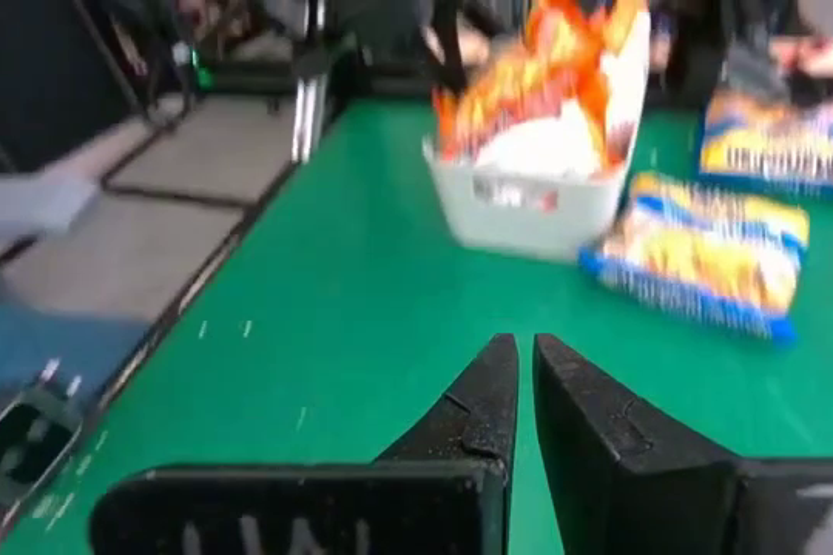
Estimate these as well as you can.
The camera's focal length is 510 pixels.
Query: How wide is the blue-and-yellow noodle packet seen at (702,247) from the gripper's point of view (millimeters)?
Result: Best guess: 113 mm.
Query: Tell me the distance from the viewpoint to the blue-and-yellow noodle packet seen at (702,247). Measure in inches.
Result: Estimated at 12.7 in.
